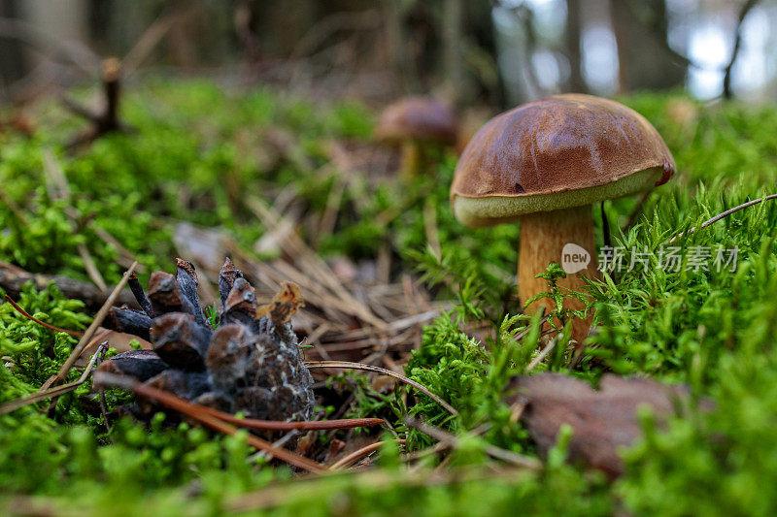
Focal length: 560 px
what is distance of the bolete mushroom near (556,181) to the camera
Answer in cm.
15.2 centimeters
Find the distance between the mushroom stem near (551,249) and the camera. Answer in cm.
18.6 centimeters
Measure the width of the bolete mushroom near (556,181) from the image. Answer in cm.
5.7 centimeters
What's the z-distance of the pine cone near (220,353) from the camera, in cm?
13.0 centimeters
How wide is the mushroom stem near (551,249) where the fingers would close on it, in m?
0.026 meters
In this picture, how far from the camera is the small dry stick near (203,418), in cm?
12.4 centimeters
